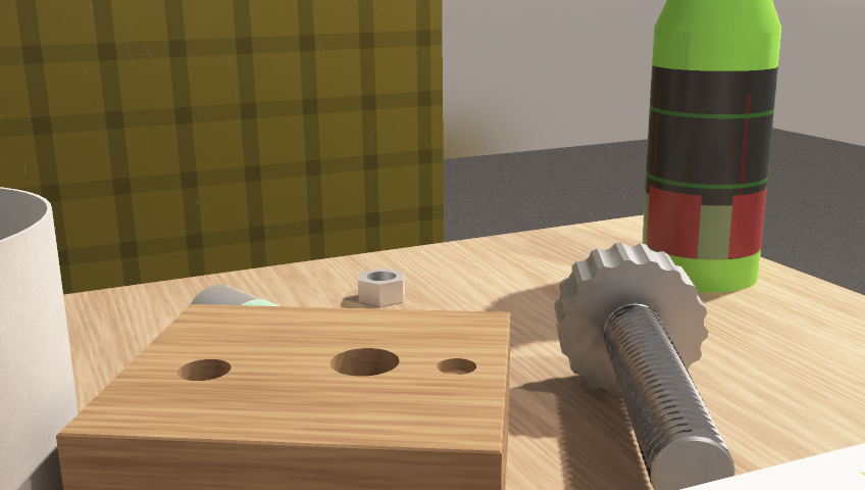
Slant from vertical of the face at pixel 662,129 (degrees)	0 degrees
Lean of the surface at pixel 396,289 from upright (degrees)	0 degrees
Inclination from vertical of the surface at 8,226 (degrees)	0 degrees
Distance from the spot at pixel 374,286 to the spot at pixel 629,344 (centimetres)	14.6 cm
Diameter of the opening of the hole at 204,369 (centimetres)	1.4 cm
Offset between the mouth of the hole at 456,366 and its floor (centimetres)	0.3 cm
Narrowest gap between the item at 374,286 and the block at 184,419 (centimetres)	9.7 cm
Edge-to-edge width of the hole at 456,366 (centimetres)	1.1 cm
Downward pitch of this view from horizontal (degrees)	17 degrees
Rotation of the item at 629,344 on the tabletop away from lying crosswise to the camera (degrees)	87 degrees
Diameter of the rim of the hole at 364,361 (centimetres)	1.9 cm
